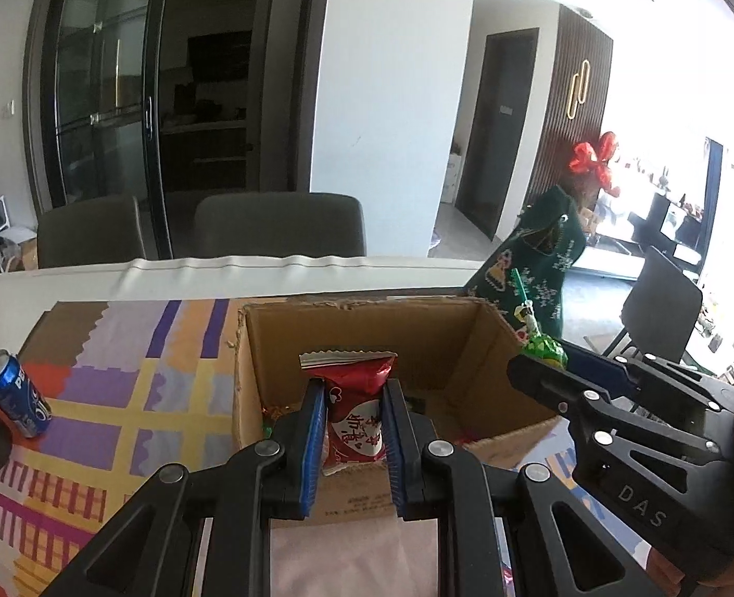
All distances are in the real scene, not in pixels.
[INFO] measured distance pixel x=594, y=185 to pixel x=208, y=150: 352 centimetres
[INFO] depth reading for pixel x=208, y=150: 263 centimetres
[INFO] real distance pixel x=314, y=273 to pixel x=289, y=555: 47 centimetres
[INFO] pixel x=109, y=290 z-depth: 46 centimetres
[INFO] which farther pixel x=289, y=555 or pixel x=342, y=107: Pixel x=342, y=107
